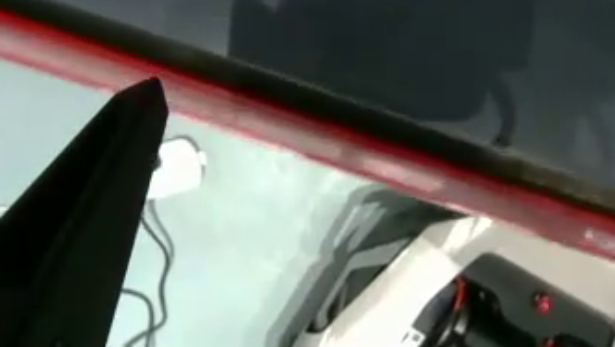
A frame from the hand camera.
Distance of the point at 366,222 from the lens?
roughly 116.4 centimeters

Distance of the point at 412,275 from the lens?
roughly 97.8 centimeters

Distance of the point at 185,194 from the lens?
roughly 118.6 centimeters

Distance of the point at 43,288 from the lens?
roughly 8.1 centimeters

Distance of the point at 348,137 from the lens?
roughly 18.9 centimeters

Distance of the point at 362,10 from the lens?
roughly 17.7 centimeters

